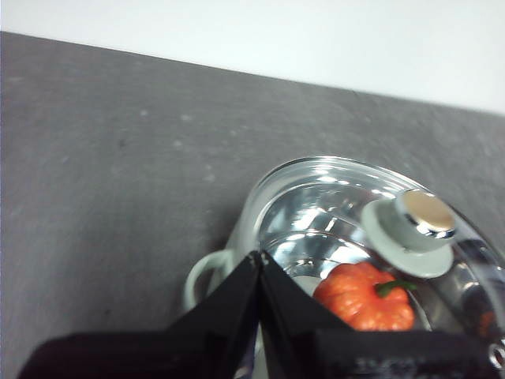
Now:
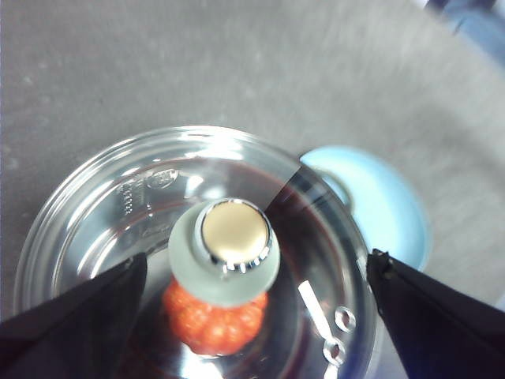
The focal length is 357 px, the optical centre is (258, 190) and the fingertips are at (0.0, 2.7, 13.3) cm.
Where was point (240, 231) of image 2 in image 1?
[432, 211]
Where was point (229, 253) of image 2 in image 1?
[423, 221]
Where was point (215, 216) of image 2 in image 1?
[413, 196]
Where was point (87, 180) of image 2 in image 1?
[293, 171]
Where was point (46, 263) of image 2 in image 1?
[256, 211]
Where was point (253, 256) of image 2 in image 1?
[443, 230]
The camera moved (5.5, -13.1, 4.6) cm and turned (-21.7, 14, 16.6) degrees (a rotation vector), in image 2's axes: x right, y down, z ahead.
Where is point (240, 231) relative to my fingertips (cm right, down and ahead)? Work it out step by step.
Same point in image 1: (432, 211)
Lens distortion: small
Corrected for the turn = (432, 211) rotated by (21.7, -14, -16.6) degrees = (322, 38)
Parallax in y = 38 − 231 = -193 px
Pixels from centre = 38 − 190 = -152 px
Depth = (focal length × move down − pixels from centre × move ahead) / parallax = (357 × (-13.1) − (-152) × 4.6) / (-193) = (-4676.7 − (-699.2)) / (-193) = -3977.5 / (-193) = 20.6 cm
Right of the camera = (x − centre x) × depth / focal length = (240 − 258) × 20.6 / 357 = -1.0 cm
Down from the camera = (y − centre y) × depth / focal length = (231 − 190) × 20.6 / 357 = 2.4 cm
Offset = (right, down, depth) − fingertips = (-1.0, 2.4, 20.6) − (0.0, 2.7, 13.3) = (-1.0, -0.3, 7.3) cm
Between the fingers? no
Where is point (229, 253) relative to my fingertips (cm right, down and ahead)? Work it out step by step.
Same point in image 1: (423, 221)
Lens distortion: small
Corrected for the turn = (423, 221) rotated by (21.7, -14, -16.6) degrees = (315, 51)
Parallax in y = 51 − 253 = -202 px
Pixels from centre = 51 − 190 = -139 px
Depth = (focal length × move down − pixels from centre × move ahead) / parallax = (357 × (-13.1) − (-139) × 4.6) / (-202) = (-4676.7 − (-639.4)) / (-202) = -4037.3 / (-202) = 20.0 cm
Right of the camera = (x − centre x) × depth / focal length = (229 − 258) × 20.0 / 357 = -1.6 cm
Down from the camera = (y − centre y) × depth / focal length = (253 − 190) × 20.0 / 357 = 3.5 cm
Offset = (right, down, depth) − fingertips = (-1.6, 3.5, 20.0) − (0.0, 2.7, 13.3) = (-1.6, 0.8, 6.7) cm
Between the fingers? no
